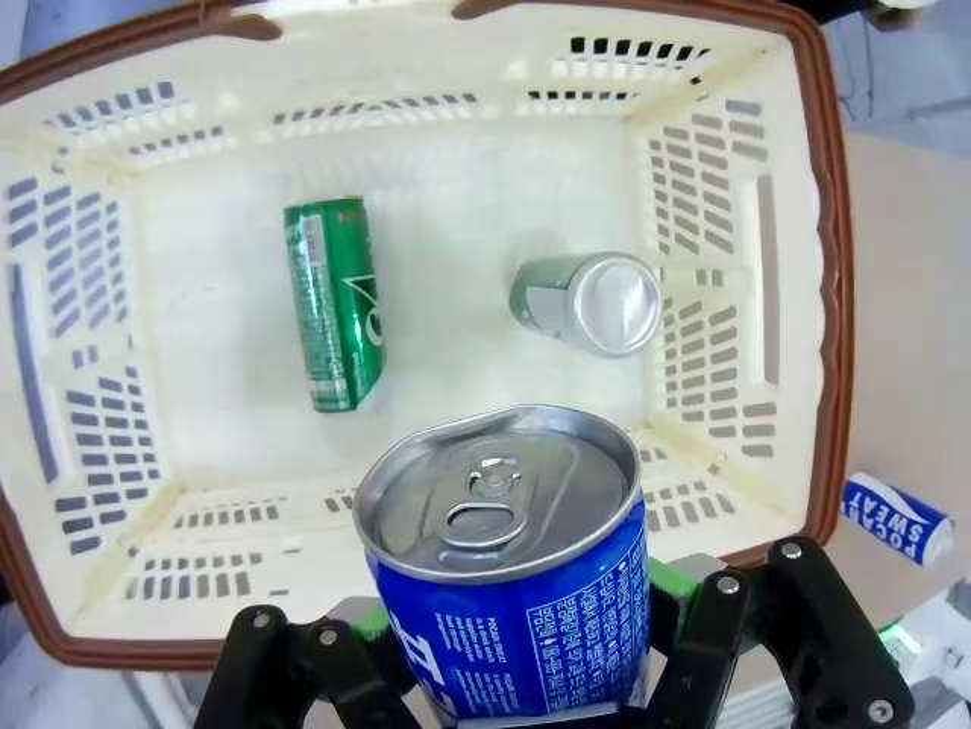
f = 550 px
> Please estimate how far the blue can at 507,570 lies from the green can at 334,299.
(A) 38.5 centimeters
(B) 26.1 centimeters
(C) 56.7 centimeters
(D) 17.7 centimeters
B
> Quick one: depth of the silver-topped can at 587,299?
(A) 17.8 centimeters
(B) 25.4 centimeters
B
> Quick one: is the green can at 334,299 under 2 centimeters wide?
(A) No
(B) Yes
A
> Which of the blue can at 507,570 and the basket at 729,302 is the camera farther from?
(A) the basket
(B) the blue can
A
